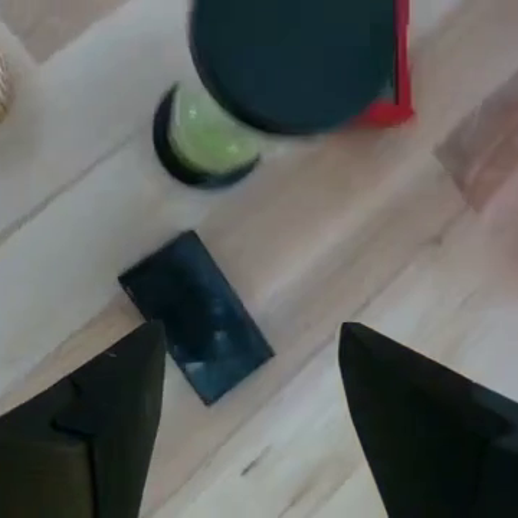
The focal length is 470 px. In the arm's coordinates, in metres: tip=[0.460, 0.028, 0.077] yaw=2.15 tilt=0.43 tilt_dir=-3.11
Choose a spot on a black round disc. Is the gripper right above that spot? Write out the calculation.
Black round disc: pixel (292, 56)
Where the gripper would land: (189, 310)
Gap right in the image ≈ 0.004 m
Gap up in the image ≈ 0.061 m
Image right, in the arm's axes = (cos(yaw), sin(yaw)) = (cos(2.15), sin(2.15)) = (-0.547, 0.837)
Image up, in the arm's axes = (-sin(yaw), cos(yaw)) = (-0.837, -0.547)
Move = gap right * image right + gap up * image up = 0.004 * (-0.547, 0.837) + 0.061 * (-0.837, -0.547) = (-0.053, -0.030) m
Goal = tip + move = (0.460, 0.028) + (-0.053, -0.030) = (0.407, -0.002) m
Length of the move = sqrt((-0.053)^2 + (-0.030)^2) = 0.061 m
Lined up (within 0.02 m)? 0.061 >= 0.02, so no
